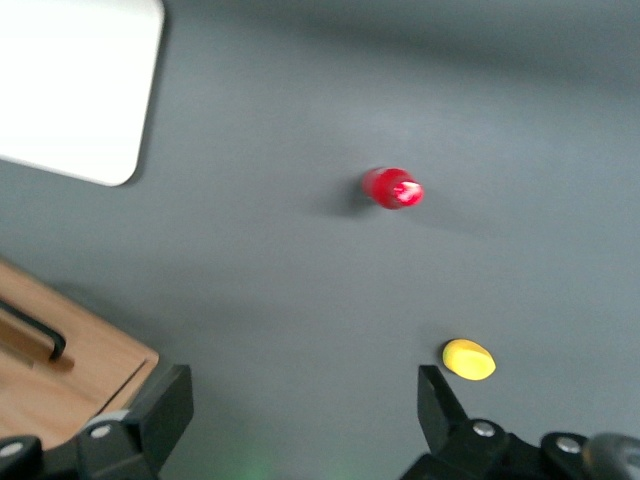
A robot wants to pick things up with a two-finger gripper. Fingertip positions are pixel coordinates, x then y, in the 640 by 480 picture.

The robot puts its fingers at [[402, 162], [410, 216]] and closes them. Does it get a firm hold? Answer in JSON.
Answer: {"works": true}

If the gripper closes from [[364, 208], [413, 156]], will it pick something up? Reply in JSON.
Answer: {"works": false, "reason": "slips"}

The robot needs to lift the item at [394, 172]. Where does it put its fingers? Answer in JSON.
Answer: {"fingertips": [[375, 218], [421, 163]]}

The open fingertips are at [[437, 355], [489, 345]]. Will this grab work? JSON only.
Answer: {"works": true}

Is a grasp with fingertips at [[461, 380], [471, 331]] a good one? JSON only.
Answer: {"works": true}

